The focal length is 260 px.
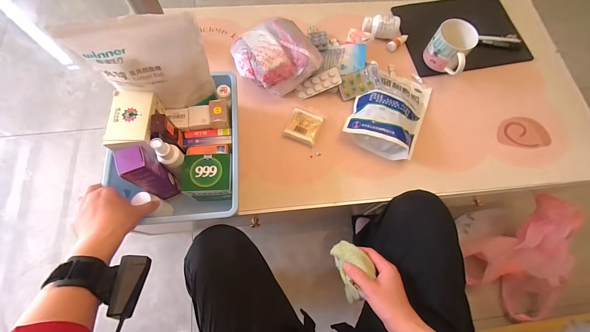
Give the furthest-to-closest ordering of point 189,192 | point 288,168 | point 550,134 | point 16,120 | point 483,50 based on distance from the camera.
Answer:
point 16,120 → point 483,50 → point 550,134 → point 288,168 → point 189,192

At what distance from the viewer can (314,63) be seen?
597 mm

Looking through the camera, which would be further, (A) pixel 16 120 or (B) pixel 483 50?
(A) pixel 16 120

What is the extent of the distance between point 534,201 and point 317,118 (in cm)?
71.7

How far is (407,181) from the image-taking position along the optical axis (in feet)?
2.05

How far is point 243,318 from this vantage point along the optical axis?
39.5cm

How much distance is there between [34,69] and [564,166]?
1.85 metres

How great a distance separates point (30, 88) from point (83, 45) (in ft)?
3.35

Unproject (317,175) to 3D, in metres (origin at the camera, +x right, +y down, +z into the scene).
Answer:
(0.052, 0.022, 0.611)

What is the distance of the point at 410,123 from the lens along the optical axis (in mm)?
625

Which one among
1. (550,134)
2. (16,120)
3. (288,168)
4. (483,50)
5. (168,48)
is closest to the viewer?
(168,48)

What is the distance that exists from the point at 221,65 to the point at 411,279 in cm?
66.0

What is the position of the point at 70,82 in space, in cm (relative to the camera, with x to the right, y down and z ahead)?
(-93.3, -34.7, 107.7)

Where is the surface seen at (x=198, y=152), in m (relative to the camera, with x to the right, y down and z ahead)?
(-0.196, -0.028, 0.528)

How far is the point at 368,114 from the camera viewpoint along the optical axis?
59.7cm

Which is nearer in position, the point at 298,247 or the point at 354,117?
the point at 354,117

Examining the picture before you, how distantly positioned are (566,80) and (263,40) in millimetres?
827

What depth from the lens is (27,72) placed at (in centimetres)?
106.4

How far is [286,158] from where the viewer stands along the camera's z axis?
1.994ft

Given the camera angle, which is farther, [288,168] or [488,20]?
[488,20]

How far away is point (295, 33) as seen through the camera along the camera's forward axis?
0.60 meters

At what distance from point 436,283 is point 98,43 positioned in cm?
64.0

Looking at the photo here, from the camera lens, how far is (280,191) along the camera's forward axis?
596 millimetres
